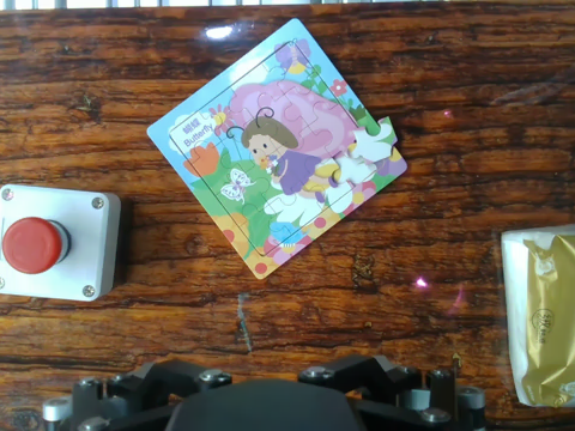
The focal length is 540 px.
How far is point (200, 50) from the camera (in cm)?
41.7
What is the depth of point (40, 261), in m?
0.319
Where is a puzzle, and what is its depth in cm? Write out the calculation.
Location: (274, 144)
Opposite edges: (225, 70), (338, 219)
Apparent size = √((338 - 225)² + (219 - 70)²) = 187 px
Actual size ≈ 14.3 cm
Depth = focal length × actual size / apparent size = 540 × 14.3 / 187 = 41.3 cm
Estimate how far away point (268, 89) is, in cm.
41.3
